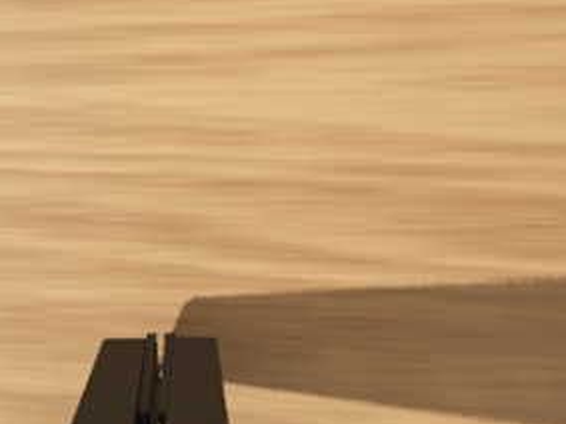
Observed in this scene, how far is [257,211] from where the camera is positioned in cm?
11.5

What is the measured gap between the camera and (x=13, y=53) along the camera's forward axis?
0.365ft

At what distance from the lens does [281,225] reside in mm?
115

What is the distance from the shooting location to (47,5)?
0.357 ft

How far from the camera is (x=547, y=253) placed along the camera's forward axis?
113 mm

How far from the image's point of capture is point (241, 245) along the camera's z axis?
4.58 inches

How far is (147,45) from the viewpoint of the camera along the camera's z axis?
0.11 metres

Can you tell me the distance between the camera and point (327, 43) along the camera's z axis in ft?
0.35
